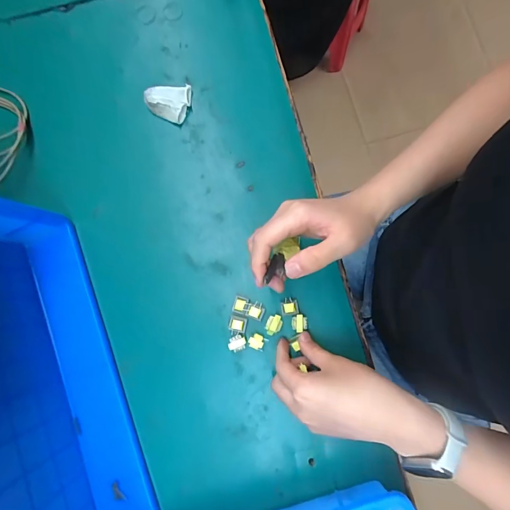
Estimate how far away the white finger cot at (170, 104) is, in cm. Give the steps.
Endpoints: (143, 98), (191, 98)
Physical size ≈ 6.1 cm
Size in pixels = 191 − 143 = 48 px
Focal length ≈ 350 px
Distance = focal length × physical size ÷ size in pixels = 350 × 6.1 ÷ 48 = 44.5 cm
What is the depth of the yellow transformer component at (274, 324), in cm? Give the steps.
Endpoints: (272, 315), (272, 335)
Physical size ≈ 2.4 cm
Size in pixels = 335 − 315 = 20 px
Distance = focal length × physical size ÷ size in pixels = 350 × 2.4 ÷ 20 = 42.0 cm
